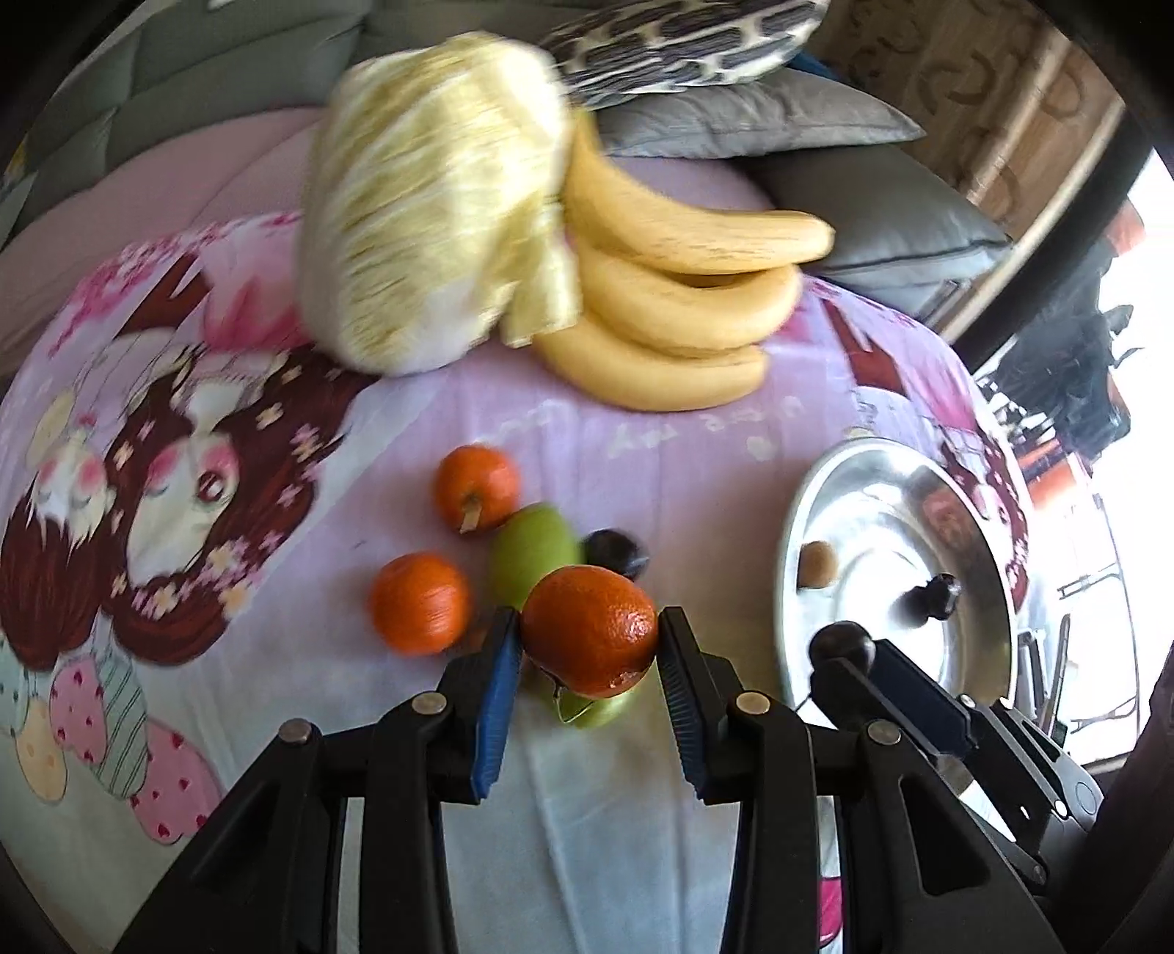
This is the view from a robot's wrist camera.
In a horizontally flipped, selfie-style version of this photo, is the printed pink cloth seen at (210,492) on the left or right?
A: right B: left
A
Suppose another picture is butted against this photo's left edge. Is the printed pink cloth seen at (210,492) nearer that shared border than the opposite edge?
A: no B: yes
B
